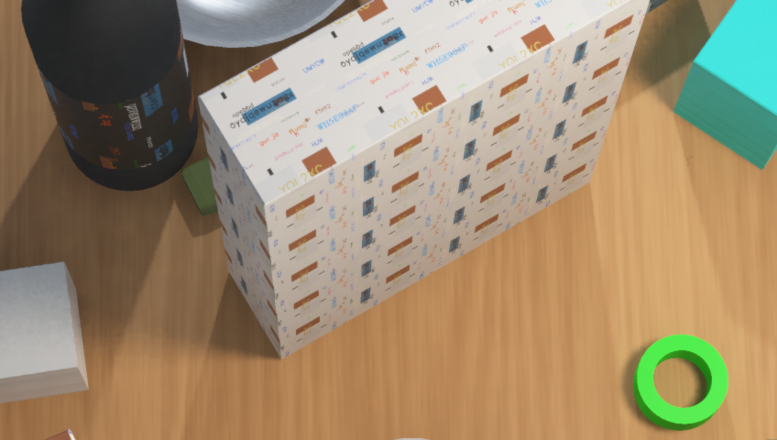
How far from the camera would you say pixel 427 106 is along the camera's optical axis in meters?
1.062

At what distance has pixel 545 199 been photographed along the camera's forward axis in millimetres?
1341

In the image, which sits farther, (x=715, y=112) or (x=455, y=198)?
(x=715, y=112)

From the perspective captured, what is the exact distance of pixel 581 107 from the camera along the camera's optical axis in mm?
1202

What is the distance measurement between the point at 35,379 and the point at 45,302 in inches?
1.63

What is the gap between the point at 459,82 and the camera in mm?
1066

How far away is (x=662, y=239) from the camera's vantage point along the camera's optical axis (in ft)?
4.449

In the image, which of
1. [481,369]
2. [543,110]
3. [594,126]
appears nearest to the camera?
[543,110]

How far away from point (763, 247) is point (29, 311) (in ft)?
1.336

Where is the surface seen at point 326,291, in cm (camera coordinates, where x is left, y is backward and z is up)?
(3.2, -124.9, -3.7)

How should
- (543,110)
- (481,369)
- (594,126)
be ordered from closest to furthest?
(543,110) < (594,126) < (481,369)

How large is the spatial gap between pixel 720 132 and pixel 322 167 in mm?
373

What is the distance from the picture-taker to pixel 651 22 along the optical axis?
139.2cm

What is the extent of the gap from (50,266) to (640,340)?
0.325 m

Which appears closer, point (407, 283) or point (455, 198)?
point (455, 198)

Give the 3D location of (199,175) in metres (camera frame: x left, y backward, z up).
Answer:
(0.105, -1.351, 0.025)

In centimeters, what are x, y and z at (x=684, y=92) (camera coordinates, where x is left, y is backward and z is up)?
(-16.4, -134.0, 7.1)

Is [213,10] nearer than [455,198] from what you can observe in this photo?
No

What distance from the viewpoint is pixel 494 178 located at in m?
1.232

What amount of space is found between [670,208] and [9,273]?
368 millimetres

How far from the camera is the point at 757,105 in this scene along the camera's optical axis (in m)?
1.293

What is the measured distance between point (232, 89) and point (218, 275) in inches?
11.71

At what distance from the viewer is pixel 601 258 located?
1.352 metres
